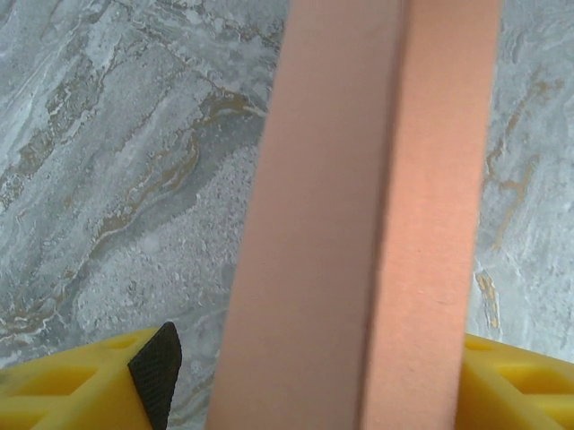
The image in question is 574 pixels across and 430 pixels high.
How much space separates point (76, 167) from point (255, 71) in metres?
0.136

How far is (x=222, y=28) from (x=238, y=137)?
8.0 cm

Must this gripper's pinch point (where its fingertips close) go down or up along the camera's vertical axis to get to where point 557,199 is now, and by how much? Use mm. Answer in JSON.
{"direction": "up", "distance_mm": 42}

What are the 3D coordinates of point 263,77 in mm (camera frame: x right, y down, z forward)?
(-17, -83, 210)

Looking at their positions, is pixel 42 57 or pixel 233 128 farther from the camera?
pixel 42 57

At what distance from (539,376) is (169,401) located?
0.083 m

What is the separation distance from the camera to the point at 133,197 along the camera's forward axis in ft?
0.710

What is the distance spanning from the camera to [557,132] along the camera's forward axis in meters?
0.160

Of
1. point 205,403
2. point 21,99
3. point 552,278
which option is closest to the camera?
point 552,278

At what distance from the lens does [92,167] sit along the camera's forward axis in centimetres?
23.1

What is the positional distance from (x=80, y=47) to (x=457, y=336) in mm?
310

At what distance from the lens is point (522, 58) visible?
17.1 cm

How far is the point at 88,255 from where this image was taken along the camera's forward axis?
216 millimetres

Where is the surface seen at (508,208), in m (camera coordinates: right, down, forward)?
(0.099, -0.003, 0.159)

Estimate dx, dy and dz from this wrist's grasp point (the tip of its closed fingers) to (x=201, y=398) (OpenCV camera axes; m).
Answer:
(-0.047, 0.058, 0.085)

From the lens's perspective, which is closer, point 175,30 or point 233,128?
point 233,128

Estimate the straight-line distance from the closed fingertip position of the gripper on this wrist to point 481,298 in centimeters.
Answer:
10.2

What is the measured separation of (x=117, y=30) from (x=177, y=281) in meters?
0.192

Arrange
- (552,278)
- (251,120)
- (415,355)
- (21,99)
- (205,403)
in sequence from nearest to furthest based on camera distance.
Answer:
(415,355) < (552,278) < (205,403) < (251,120) < (21,99)

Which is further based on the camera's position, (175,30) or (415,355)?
(175,30)

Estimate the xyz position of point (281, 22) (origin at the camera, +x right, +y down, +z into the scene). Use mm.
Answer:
(-6, -119, 215)

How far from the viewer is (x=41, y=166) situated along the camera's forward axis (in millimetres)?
244

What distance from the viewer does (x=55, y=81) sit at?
259 millimetres

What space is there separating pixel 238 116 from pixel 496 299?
164mm

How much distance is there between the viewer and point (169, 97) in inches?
8.90

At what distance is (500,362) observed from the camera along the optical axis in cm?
6.8

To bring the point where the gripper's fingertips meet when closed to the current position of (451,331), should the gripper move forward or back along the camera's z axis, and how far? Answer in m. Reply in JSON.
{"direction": "back", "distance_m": 0.031}
